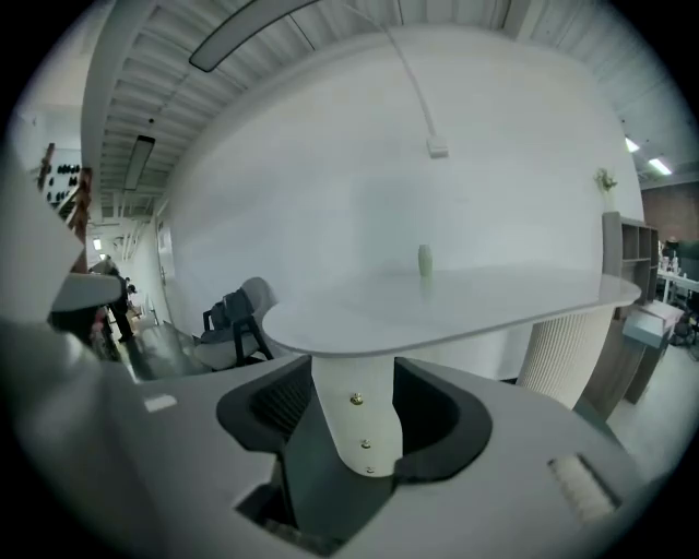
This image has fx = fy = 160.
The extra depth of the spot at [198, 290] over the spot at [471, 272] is 79.2 cm.
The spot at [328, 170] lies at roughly 79.0 cm from the camera.
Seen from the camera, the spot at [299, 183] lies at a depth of 85.3 cm.
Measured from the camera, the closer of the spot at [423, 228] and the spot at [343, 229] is the spot at [423, 228].
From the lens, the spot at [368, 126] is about 67.9 cm away.
